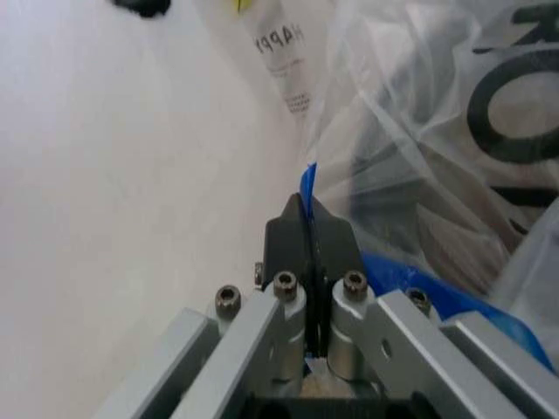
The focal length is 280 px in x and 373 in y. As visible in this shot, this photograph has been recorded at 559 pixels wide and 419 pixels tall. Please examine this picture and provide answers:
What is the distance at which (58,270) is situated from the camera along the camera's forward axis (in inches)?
10.50

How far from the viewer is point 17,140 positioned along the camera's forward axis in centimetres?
23.4

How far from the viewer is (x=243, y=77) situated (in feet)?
1.065

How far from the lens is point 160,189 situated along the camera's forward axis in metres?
0.301

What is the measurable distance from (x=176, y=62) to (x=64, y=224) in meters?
0.158

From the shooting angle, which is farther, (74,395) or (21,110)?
(74,395)

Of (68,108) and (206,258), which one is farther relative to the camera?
(206,258)

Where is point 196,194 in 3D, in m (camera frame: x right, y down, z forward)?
(-0.092, -0.015, 0.324)

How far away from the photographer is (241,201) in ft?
1.171

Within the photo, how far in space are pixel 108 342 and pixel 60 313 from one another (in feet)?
0.171

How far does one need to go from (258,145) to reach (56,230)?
21.6cm

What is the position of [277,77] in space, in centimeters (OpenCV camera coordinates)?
(0.0, -12.3, 34.6)

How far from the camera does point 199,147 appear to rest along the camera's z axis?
0.315 m

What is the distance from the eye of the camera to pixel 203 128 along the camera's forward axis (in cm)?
31.3

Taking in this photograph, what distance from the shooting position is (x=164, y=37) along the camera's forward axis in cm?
27.5

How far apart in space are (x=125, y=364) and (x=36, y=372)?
0.257 feet

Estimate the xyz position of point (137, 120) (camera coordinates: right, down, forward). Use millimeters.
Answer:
(-138, -67, 277)

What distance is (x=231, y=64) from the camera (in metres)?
0.314

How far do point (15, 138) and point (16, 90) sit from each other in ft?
0.096

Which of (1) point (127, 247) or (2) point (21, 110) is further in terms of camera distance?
(1) point (127, 247)

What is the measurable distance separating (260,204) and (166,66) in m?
0.163

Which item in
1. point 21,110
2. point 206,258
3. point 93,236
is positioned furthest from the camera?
point 206,258

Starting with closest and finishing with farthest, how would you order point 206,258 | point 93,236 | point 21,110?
1. point 21,110
2. point 93,236
3. point 206,258
